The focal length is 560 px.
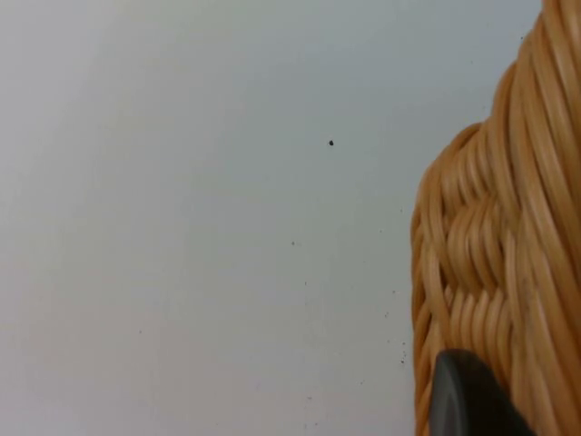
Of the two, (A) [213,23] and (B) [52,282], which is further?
(A) [213,23]

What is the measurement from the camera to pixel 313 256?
24.7 centimetres

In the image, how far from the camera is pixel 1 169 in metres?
0.201

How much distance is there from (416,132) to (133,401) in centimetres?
18.4

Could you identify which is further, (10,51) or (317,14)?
(317,14)

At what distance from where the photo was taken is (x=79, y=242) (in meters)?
0.208

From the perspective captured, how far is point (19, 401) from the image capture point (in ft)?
0.622

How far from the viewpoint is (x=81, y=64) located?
0.727 ft

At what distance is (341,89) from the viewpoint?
0.900 feet

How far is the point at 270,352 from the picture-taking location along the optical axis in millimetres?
230

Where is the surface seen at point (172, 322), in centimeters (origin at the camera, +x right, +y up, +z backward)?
(-4.7, -3.6, -21.6)

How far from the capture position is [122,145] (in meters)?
0.222

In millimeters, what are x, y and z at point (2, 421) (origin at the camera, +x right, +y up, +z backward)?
(-97, -64, -186)

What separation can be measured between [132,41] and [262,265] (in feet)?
0.353

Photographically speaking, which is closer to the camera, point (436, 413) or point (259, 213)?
point (436, 413)

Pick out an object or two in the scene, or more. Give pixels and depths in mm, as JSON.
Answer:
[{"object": "wall", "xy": [399, 255], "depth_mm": 258}]

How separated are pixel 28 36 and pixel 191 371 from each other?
142 mm

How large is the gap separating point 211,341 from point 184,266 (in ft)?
0.103
